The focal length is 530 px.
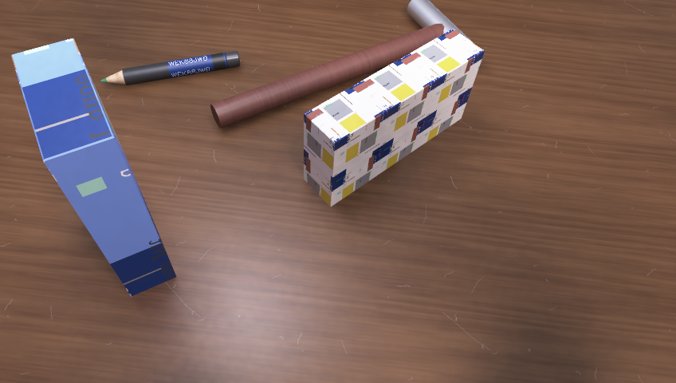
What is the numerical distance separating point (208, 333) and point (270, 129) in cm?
20.9

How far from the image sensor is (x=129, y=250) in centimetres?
37.4

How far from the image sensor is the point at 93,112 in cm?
29.9

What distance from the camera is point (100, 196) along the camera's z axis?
1.047 ft

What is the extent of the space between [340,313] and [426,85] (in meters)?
0.20

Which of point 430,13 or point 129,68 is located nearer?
point 129,68

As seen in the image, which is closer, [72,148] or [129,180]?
[72,148]

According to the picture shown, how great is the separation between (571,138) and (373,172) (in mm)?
213

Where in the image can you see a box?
(91, 163)

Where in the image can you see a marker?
(175, 69)

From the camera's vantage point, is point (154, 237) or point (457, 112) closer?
point (154, 237)

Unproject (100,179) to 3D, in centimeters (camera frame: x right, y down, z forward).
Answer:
(-13.7, -0.7, 30.8)

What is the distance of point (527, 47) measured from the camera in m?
0.62

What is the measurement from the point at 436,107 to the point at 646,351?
26.0cm

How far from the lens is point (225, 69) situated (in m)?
0.57

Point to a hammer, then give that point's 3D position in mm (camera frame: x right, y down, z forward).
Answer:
[336,69], at (-2, -125, 546)

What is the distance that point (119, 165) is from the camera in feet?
1.01

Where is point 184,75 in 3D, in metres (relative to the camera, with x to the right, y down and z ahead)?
(-0.160, -0.121, 0.557)

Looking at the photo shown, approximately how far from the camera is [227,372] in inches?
15.40

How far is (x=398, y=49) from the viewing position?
1.870 ft
